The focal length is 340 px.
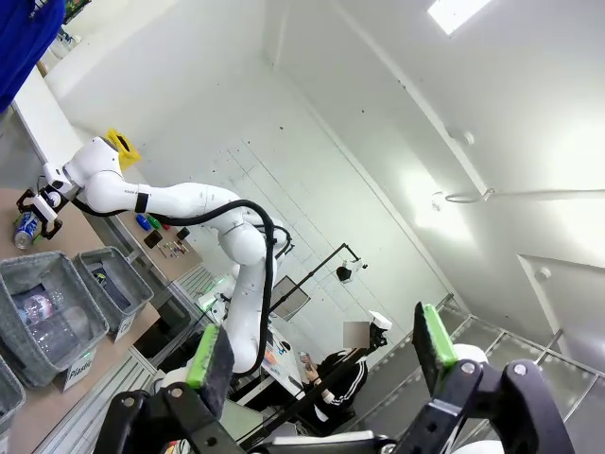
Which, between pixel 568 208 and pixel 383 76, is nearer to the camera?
pixel 568 208

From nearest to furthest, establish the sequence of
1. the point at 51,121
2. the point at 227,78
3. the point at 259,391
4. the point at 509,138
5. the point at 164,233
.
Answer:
the point at 51,121 < the point at 509,138 < the point at 259,391 < the point at 164,233 < the point at 227,78

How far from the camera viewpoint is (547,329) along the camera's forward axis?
7.790 ft

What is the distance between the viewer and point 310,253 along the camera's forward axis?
11.887 ft

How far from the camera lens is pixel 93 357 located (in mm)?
609

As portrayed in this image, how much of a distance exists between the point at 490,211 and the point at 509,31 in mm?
1376

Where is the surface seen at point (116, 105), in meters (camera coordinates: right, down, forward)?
(-1.453, -0.989, 2.259)

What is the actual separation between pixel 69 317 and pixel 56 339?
8.6cm

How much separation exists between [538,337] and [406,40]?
279.4 cm

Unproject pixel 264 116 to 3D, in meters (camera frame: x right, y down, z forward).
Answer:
(-0.420, -1.235, 3.495)

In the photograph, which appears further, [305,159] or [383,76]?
[305,159]

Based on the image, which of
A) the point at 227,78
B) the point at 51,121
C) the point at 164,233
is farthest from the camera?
the point at 227,78

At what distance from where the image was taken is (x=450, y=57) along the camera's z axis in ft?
4.948

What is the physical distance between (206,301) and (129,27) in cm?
181.2

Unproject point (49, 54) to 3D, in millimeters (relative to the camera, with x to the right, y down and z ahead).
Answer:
(-1761, -1236, 1654)

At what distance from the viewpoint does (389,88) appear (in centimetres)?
217.9

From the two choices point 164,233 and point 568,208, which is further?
point 164,233

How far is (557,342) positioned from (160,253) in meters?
3.250

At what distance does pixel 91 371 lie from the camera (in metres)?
0.623

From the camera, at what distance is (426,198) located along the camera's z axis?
2.896 metres

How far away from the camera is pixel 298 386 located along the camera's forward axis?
2.230 m

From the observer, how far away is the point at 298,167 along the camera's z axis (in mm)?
3562

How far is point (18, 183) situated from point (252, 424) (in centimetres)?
203.5
